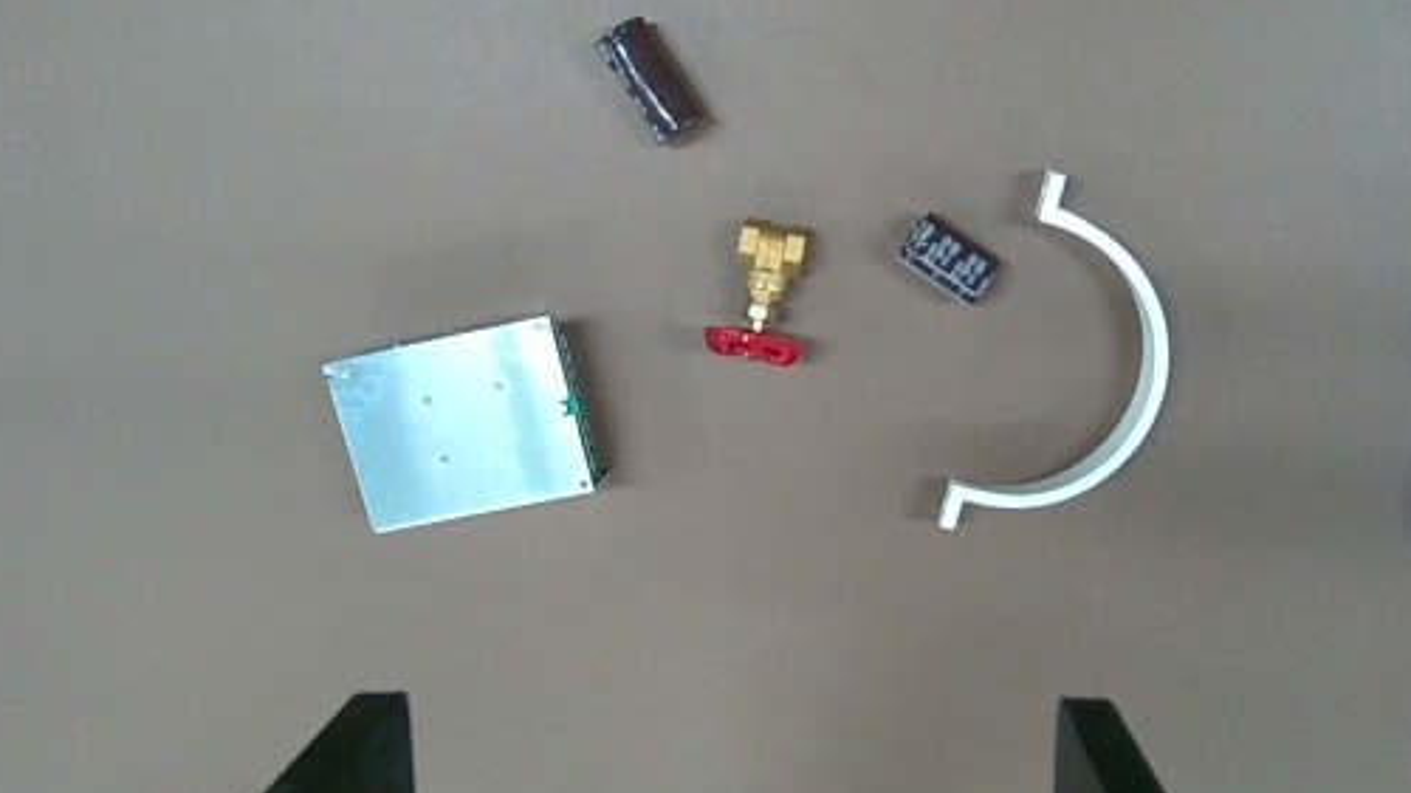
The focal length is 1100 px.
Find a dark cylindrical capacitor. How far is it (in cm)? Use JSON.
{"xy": [633, 49], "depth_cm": 55.5}
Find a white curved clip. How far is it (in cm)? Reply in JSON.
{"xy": [1104, 461], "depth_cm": 58.1}
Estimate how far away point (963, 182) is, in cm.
58.3
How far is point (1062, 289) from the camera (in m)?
0.590
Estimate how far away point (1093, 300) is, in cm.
59.0
